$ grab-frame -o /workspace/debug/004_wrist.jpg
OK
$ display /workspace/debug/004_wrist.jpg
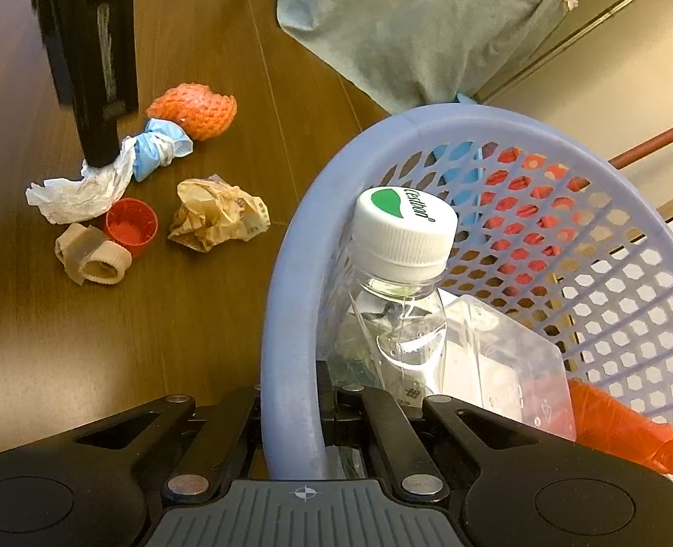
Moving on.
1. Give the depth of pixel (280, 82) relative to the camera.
43.2 cm
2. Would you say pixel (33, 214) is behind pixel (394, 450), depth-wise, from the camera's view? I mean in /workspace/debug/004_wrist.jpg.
yes
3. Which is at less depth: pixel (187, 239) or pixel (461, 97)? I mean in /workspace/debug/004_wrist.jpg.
pixel (187, 239)
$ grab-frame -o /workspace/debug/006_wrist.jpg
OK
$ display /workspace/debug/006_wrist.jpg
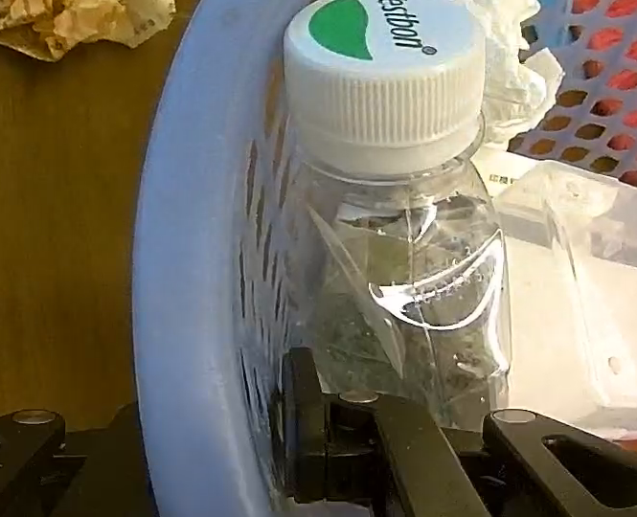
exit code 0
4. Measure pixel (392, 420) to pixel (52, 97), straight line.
20.6 cm
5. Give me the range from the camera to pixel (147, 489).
7.1 cm
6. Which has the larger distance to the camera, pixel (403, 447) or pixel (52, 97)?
pixel (52, 97)
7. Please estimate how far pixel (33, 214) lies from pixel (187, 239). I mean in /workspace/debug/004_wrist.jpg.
11.2 cm
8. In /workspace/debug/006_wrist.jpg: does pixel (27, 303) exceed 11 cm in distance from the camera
yes
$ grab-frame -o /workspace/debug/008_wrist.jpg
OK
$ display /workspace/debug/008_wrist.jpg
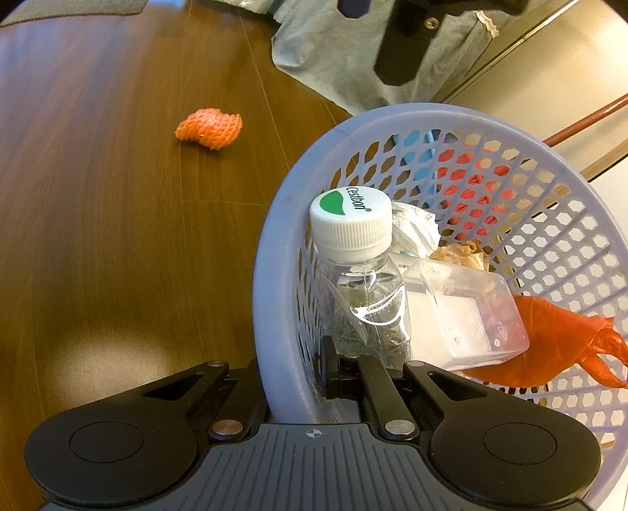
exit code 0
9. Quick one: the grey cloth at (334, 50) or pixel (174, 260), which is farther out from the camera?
the grey cloth at (334, 50)
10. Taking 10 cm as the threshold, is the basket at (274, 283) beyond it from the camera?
no
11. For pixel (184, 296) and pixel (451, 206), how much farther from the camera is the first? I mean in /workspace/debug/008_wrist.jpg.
3.7 cm
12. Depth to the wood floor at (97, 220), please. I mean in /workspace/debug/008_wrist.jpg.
20.7 cm
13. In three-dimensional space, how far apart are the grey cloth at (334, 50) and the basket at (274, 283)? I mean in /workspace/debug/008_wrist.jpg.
59.7 cm
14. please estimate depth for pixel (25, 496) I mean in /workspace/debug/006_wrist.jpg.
6.8 cm
